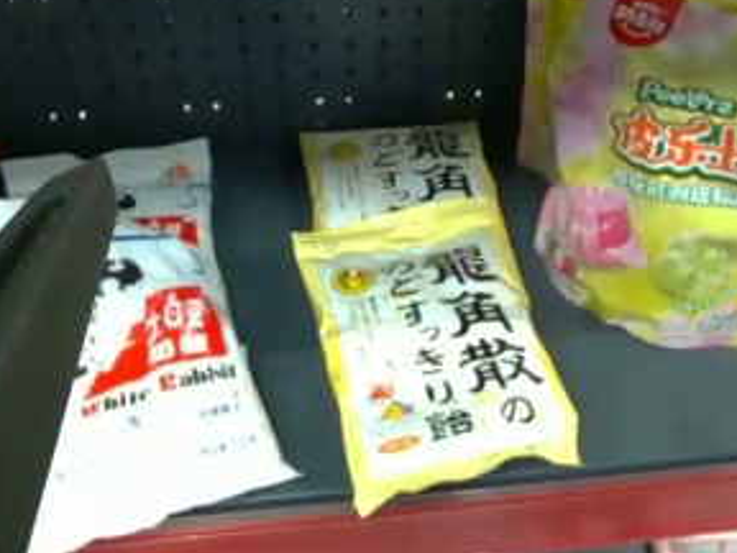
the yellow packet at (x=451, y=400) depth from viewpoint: 0.453 metres
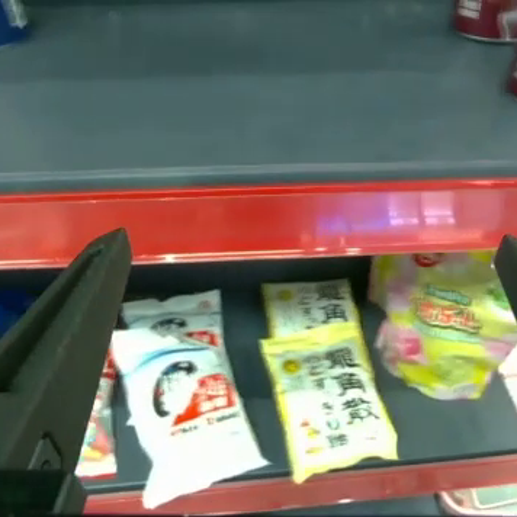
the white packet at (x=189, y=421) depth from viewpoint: 0.540 metres
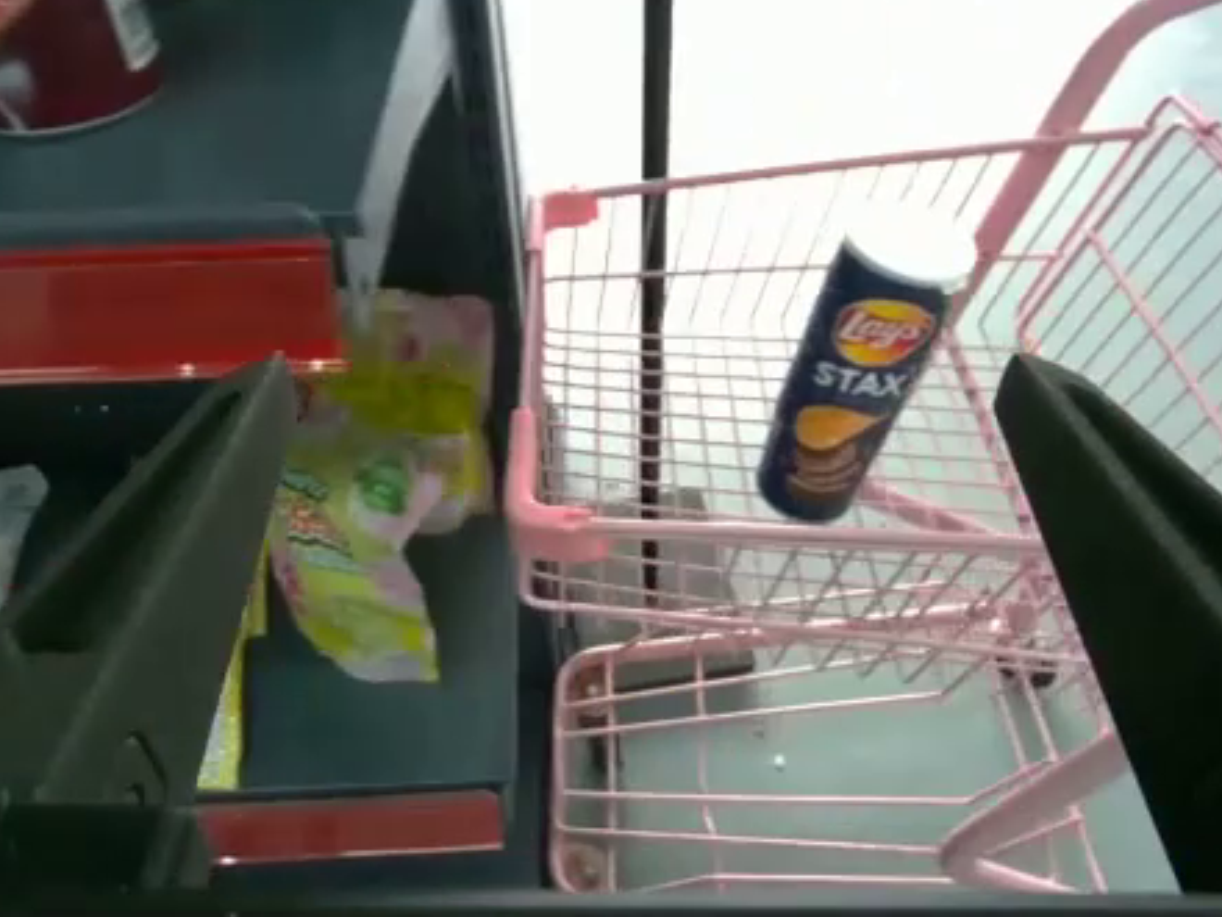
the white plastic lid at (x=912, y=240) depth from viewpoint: 0.460 metres
